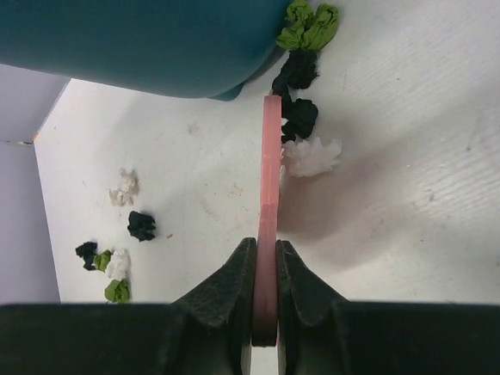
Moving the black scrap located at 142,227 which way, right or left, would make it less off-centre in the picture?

right

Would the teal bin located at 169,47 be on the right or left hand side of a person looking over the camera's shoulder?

left

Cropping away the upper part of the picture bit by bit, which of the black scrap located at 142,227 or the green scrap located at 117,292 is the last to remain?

the green scrap

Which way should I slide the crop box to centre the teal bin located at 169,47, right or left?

left

